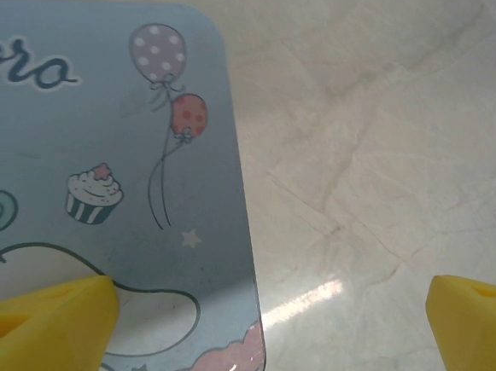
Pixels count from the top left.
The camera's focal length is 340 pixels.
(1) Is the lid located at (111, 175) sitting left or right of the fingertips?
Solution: Looks like left.
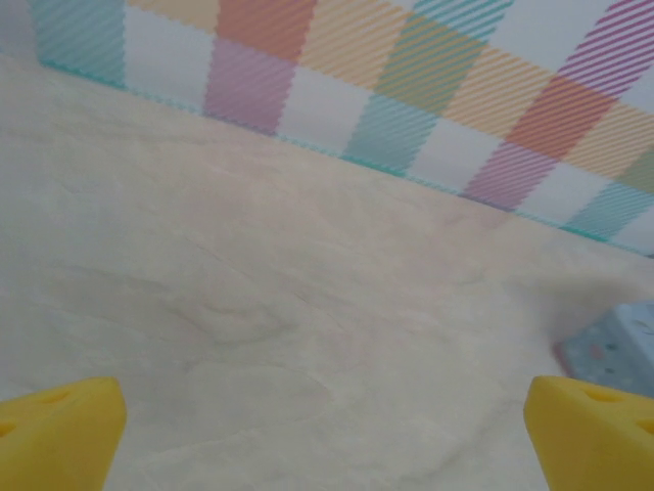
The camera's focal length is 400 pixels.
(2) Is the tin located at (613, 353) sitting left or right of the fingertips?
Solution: Looks like right.
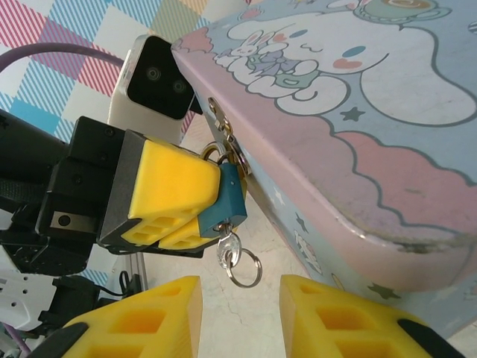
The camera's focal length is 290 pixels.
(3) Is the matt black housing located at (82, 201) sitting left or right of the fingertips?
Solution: Looks like left.
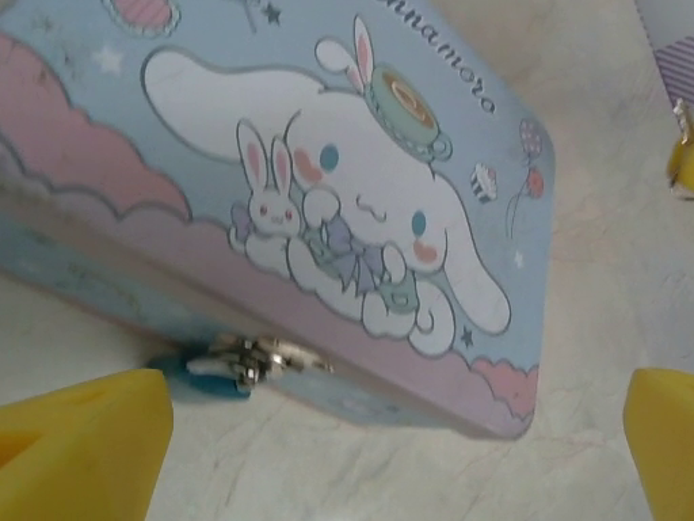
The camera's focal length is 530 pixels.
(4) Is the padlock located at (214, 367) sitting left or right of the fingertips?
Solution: Looks like left.
